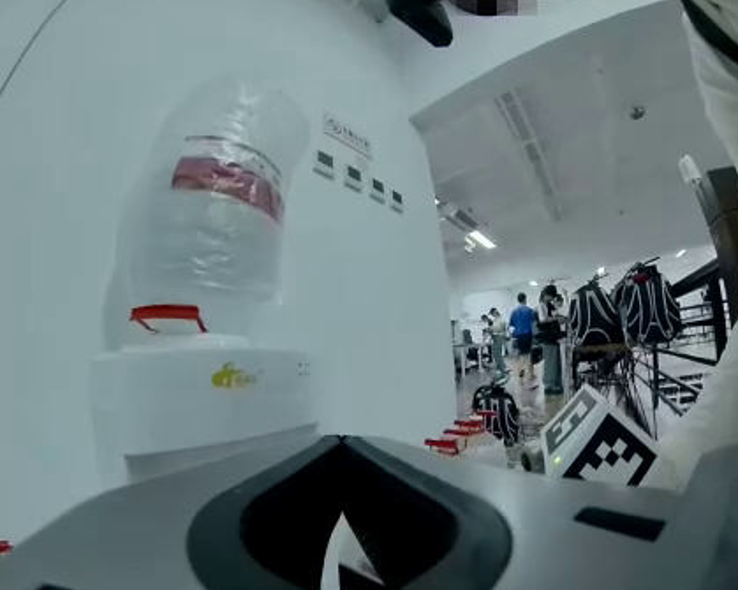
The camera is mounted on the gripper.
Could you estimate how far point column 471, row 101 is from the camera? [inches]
53.7 in
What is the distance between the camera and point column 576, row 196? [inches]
164.7 in
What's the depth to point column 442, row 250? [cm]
143.9 cm
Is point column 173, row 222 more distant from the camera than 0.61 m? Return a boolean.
False
